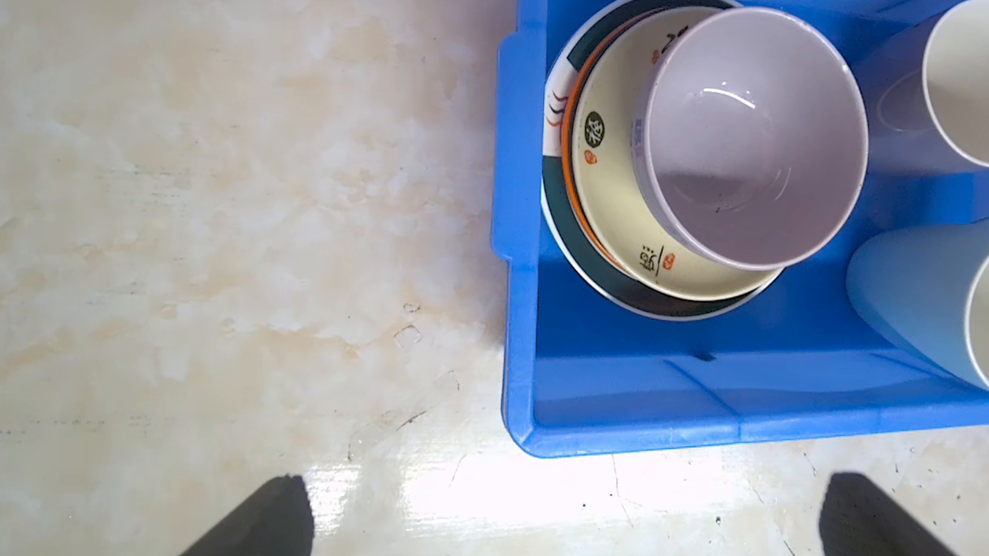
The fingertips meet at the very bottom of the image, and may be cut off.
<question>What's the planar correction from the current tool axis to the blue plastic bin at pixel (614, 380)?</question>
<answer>33 mm right, 122 mm down</answer>
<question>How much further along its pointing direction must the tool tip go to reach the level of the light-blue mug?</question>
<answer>about 162 mm</answer>
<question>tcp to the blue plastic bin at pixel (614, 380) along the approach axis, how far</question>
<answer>about 160 mm</answer>
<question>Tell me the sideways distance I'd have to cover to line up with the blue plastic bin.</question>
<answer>33 mm right</answer>
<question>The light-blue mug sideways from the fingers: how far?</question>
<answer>200 mm right</answer>
